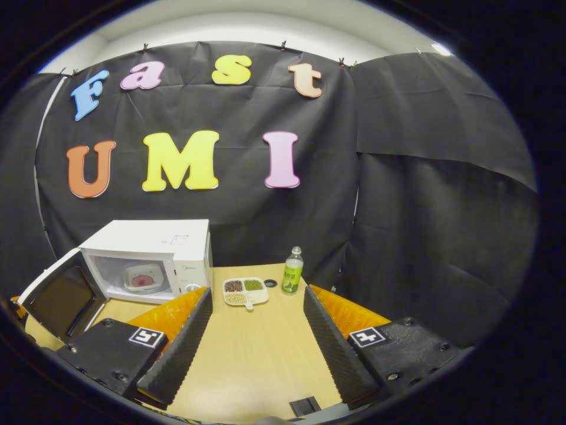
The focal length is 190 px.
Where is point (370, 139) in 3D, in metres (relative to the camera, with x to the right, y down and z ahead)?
(0.453, -0.412, 0.807)

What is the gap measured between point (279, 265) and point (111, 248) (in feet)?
2.276

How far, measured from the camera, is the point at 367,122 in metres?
0.802

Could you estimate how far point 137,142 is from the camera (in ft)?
1.938

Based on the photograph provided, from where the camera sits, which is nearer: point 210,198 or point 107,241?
point 107,241

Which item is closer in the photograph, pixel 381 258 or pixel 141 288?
pixel 141 288

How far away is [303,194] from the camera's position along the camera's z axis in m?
0.901

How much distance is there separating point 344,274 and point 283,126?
99.7cm

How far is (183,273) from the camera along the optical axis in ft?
1.336

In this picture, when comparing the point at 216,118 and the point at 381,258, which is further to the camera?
the point at 381,258

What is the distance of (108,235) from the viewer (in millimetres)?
411

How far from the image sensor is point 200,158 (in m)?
0.728

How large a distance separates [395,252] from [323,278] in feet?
1.696

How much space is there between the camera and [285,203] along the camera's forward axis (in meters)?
0.889

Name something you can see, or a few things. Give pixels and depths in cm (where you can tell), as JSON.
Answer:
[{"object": "food", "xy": [141, 281], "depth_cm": 47.2}, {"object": "microwave", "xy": [149, 260]}]

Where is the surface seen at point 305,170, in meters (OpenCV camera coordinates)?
(0.109, -0.226, 0.872)

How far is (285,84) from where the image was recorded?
2.379 feet

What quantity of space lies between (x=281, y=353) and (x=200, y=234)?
469 millimetres
